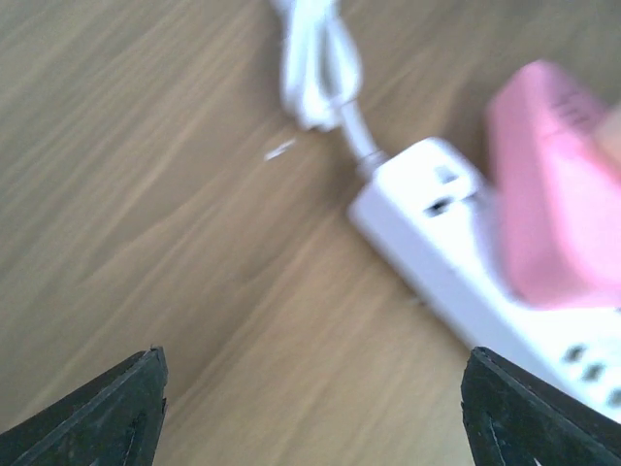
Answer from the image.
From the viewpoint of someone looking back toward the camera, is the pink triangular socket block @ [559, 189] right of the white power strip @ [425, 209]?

no

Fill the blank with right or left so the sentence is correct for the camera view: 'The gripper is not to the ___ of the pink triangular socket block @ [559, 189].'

right

